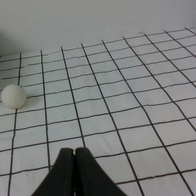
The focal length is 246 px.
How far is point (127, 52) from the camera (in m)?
0.52
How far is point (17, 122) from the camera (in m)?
0.39
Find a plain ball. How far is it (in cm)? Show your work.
Position in the image: (13, 96)
Edges: (4, 87), (23, 105)
Size in pixels = √((23 - 4)² + (105 - 87)²) = 26 px
Real size ≈ 4.2 cm
Distance = focal length · real size / size in pixels = 246 · 4.2 / 26 = 39.7 cm
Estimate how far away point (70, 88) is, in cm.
44.3
